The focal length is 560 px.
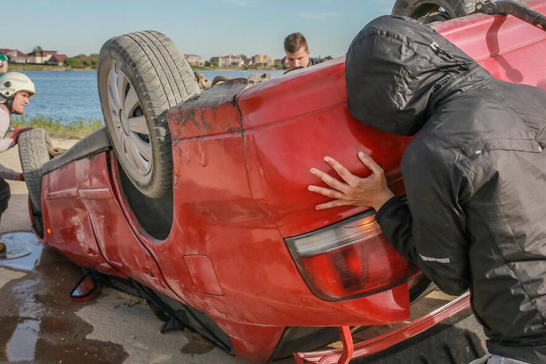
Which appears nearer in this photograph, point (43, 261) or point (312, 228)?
point (312, 228)

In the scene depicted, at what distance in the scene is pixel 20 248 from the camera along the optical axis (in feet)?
17.5

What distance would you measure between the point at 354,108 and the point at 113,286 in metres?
2.98

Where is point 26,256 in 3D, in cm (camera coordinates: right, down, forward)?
(-218, 66, 504)

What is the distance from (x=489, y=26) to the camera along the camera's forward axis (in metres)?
2.12

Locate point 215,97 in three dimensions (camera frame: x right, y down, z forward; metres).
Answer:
(-0.21, -0.31, 2.06)

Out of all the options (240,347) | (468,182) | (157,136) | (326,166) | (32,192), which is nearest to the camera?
(468,182)

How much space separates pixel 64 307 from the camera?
394 cm

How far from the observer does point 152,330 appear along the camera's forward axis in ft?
11.5

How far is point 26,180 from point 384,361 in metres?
3.42

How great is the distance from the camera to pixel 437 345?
101 inches

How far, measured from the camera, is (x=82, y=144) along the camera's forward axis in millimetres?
3327

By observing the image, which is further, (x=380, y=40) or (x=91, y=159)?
(x=91, y=159)

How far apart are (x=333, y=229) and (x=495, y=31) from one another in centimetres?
104

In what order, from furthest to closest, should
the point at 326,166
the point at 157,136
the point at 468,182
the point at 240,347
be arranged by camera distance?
1. the point at 240,347
2. the point at 157,136
3. the point at 326,166
4. the point at 468,182

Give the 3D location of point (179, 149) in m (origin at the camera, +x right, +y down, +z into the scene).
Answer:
(-0.37, -0.13, 2.23)

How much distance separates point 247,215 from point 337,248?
13.9 inches

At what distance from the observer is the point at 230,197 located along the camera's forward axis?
2.01 meters

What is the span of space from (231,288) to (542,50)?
61.4 inches

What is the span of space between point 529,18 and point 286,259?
4.15ft

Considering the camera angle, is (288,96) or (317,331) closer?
(288,96)

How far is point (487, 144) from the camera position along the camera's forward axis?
1445mm

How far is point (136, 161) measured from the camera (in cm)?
270
